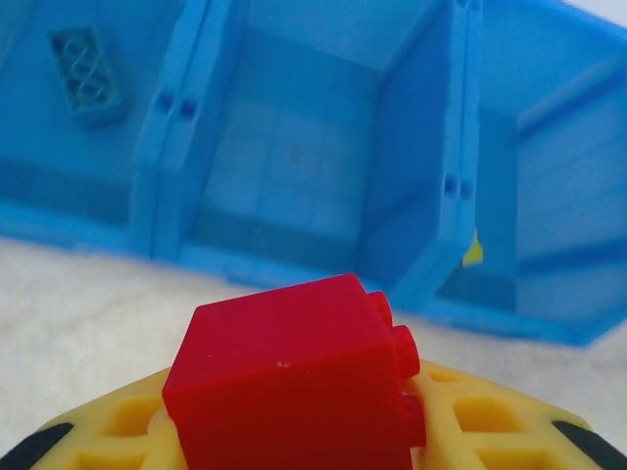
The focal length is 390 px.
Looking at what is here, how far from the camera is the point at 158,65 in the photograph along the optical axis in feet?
0.971

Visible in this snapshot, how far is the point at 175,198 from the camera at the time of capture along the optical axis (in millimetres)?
184

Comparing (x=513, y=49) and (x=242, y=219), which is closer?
(x=242, y=219)

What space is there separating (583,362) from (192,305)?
34.3 cm

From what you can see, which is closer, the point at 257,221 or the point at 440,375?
the point at 440,375

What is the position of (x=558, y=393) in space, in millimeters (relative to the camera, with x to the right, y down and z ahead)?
(217, 135, 328)

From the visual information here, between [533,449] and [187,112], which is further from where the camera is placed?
[187,112]

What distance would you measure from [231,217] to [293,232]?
0.157ft

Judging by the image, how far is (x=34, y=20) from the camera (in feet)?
0.911

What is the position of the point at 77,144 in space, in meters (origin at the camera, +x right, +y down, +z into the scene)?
(-0.161, -0.064, 0.267)

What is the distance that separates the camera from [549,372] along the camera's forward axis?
0.330 m

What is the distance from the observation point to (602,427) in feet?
1.089

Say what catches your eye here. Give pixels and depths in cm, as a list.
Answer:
- light blue lego [88, 73]: 25.9 cm
- red lego [294, 383]: 5.9 cm

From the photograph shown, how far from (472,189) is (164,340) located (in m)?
0.215

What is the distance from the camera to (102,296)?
25.2 cm

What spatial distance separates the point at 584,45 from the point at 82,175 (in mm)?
387

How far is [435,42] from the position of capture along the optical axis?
0.850ft

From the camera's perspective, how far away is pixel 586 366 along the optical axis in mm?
343
